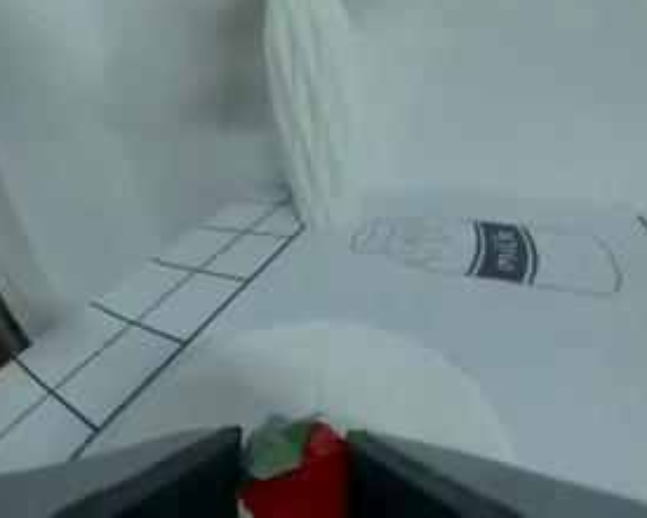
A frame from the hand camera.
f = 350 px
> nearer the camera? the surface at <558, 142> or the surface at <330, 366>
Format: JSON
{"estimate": "surface at <330, 366>"}
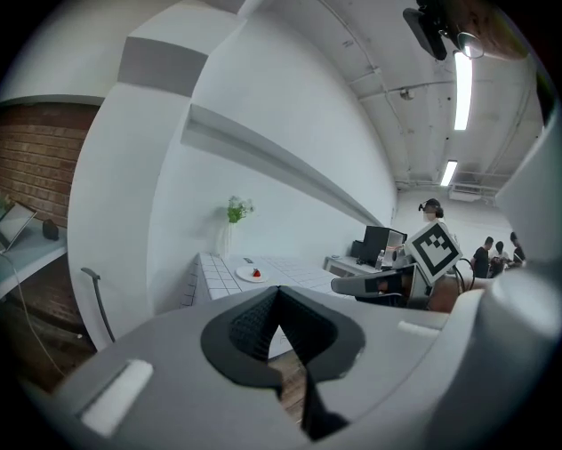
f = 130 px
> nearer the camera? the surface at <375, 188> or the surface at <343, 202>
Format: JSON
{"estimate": "surface at <343, 202>"}
